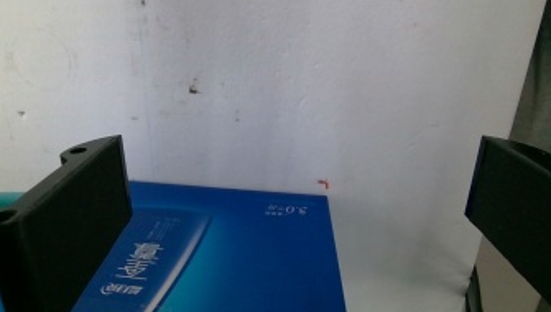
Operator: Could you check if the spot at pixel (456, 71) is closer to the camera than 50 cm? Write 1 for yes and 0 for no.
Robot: 1
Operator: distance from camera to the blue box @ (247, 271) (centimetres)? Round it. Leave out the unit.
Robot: 22
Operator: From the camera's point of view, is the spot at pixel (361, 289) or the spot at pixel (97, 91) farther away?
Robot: spot at pixel (361, 289)
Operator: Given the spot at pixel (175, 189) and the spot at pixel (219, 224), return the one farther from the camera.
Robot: spot at pixel (175, 189)
